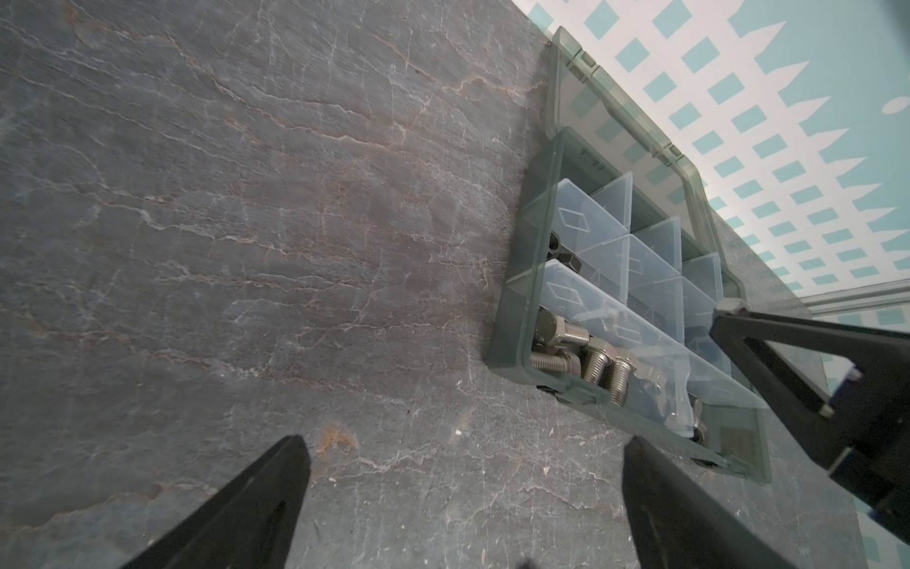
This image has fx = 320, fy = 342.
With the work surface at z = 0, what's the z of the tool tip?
100mm
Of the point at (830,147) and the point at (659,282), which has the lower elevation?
the point at (659,282)
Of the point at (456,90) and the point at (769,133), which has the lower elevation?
the point at (456,90)
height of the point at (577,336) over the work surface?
17mm
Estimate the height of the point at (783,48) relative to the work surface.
143mm
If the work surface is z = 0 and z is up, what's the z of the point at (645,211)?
39mm
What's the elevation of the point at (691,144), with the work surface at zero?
19mm
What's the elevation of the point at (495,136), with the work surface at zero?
0mm
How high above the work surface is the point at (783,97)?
122mm
